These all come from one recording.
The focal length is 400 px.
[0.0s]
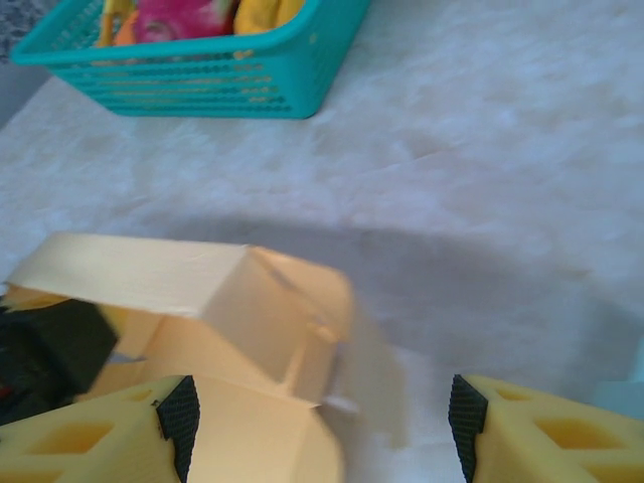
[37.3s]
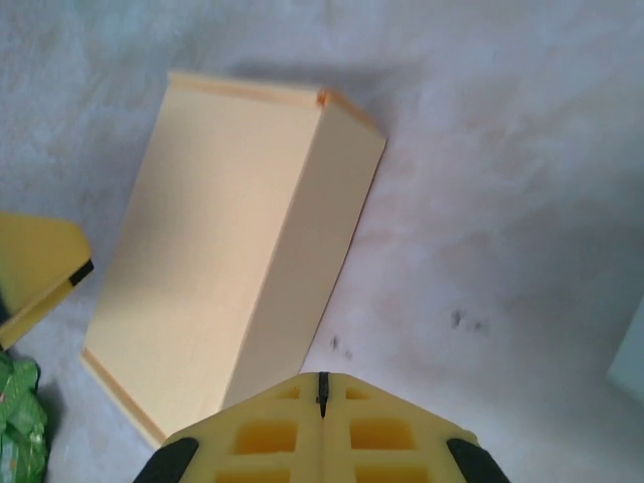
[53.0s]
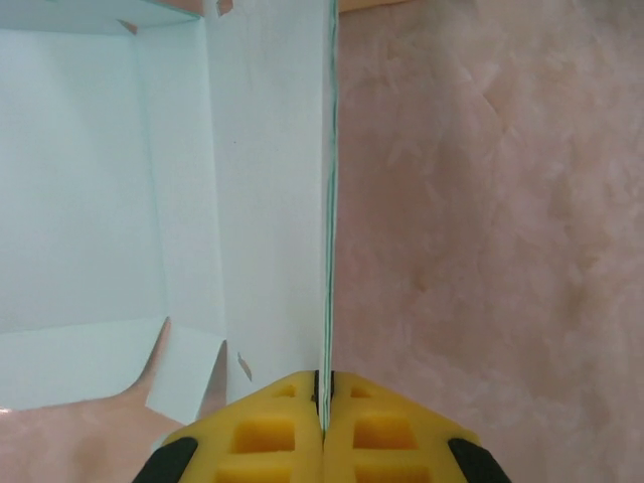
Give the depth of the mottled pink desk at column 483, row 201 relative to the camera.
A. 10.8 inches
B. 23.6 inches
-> A.
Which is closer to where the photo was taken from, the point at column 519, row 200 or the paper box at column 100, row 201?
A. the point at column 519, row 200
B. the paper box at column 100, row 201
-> B.
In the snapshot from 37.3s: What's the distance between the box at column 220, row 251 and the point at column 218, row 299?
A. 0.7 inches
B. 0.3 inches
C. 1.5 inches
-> A.
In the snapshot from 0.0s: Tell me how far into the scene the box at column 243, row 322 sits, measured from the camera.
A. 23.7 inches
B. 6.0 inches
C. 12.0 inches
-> B.
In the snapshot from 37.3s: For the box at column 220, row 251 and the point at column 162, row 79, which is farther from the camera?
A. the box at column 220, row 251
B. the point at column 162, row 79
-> B.
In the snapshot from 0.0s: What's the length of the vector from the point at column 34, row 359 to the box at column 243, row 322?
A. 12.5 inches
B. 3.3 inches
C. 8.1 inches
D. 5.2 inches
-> D.
